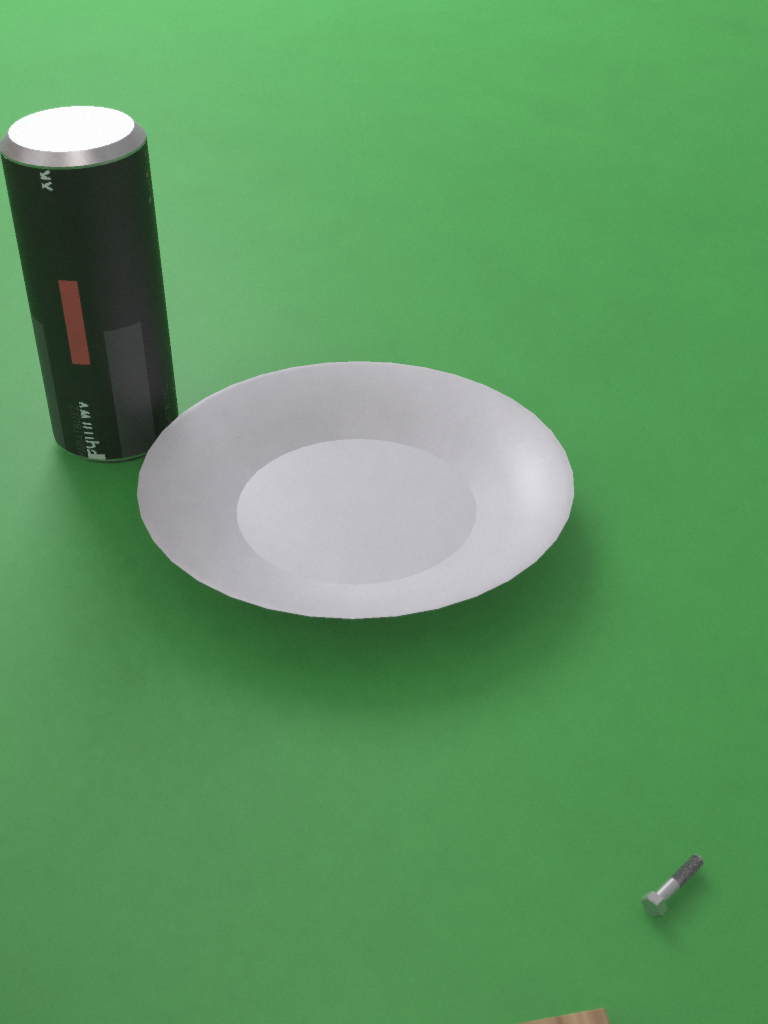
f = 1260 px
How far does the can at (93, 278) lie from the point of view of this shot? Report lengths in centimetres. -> 46.9
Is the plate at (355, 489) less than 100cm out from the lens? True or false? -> true
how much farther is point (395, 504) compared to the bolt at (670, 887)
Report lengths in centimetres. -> 14.2
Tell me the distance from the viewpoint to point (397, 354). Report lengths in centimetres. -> 59.6
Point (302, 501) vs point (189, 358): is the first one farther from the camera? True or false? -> false
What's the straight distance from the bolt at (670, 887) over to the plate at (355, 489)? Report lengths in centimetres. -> 21.0
